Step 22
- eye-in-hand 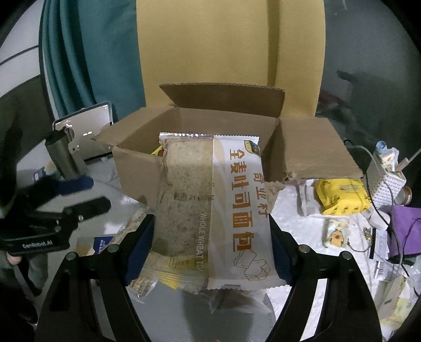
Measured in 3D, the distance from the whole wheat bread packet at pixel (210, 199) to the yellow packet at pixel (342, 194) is 277 millimetres.
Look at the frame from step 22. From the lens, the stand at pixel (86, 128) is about 402 millimetres away.
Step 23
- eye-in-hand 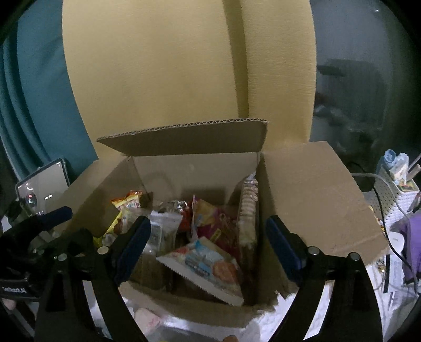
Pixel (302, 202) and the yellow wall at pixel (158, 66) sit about 278 millimetres from each other.
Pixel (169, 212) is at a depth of 234 millimetres.
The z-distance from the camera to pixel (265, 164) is 231 millimetres.
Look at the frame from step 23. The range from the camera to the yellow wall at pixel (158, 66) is 212 millimetres.
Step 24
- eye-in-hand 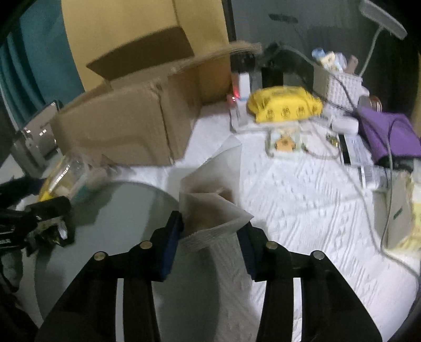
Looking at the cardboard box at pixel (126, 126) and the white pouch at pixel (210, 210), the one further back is the cardboard box.
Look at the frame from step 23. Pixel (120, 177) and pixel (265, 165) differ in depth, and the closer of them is pixel (265, 165).
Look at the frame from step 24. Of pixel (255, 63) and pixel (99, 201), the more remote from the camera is pixel (255, 63).
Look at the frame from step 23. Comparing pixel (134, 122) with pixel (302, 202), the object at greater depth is pixel (134, 122).
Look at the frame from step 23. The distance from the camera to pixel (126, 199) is 271 millimetres.
